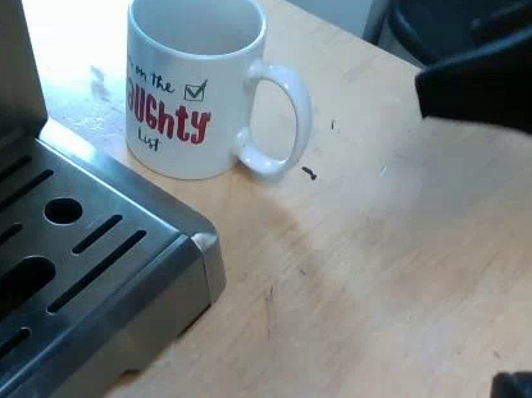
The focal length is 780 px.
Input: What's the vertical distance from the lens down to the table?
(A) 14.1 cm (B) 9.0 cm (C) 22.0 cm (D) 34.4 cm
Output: D
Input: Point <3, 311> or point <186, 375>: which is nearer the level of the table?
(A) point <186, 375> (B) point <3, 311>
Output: A
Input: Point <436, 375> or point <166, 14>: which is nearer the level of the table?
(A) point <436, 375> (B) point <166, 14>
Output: A
